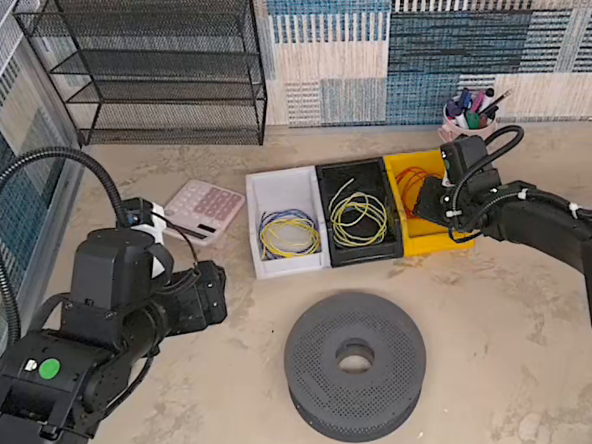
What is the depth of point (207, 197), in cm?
111.0
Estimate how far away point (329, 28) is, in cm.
110.8
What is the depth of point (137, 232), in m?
0.557
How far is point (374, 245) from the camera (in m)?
1.027
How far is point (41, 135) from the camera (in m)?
1.156
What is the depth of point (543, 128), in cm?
126.9
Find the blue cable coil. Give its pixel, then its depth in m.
(296, 234), 1.016 m
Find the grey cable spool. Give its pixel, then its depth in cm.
(348, 408), 80.9 cm
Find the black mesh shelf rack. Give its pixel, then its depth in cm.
(162, 52), 112.5 cm
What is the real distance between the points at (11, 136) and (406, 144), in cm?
70.6
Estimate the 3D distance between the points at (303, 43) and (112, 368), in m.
0.774
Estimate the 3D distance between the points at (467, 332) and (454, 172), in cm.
26.3
